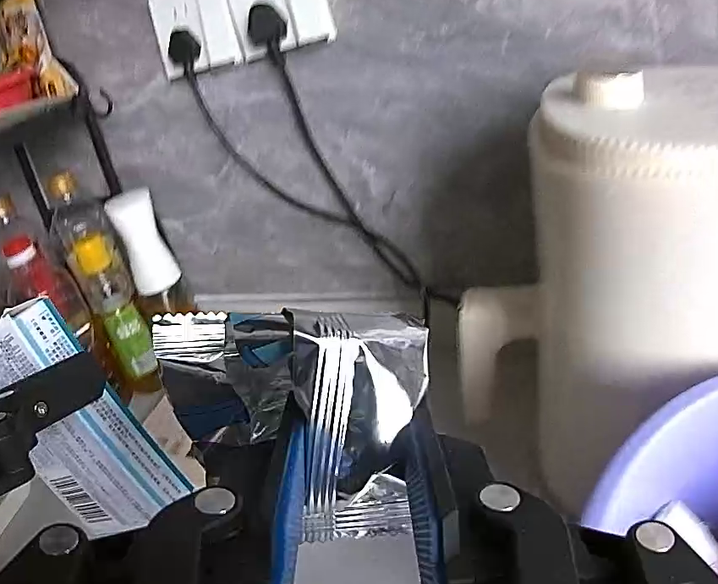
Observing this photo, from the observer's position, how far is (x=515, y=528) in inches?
2.73

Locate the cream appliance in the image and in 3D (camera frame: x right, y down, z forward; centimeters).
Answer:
(707, 264), at (14.0, -0.9, 17.4)

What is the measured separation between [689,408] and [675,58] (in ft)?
0.964

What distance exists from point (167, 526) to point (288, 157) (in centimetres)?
43.5

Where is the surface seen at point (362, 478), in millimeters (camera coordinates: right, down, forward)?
(1, 40, 106)

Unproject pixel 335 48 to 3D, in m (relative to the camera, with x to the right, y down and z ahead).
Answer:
(-0.019, -0.203, 0.400)

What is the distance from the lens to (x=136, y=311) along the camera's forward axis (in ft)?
1.706

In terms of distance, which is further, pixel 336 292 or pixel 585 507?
pixel 336 292

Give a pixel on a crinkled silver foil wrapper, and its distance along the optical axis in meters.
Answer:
[360, 408], 0.104 meters

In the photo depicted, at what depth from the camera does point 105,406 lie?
6.88 inches

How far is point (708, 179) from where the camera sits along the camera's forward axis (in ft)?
0.523

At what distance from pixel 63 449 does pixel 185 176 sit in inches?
15.47

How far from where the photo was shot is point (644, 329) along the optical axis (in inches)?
8.01

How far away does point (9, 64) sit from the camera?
453 millimetres

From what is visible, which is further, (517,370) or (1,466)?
(517,370)

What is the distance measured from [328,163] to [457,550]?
1.387 ft

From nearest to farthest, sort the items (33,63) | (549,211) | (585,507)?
1. (585,507)
2. (549,211)
3. (33,63)

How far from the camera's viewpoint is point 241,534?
73 millimetres

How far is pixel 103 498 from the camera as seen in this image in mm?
181
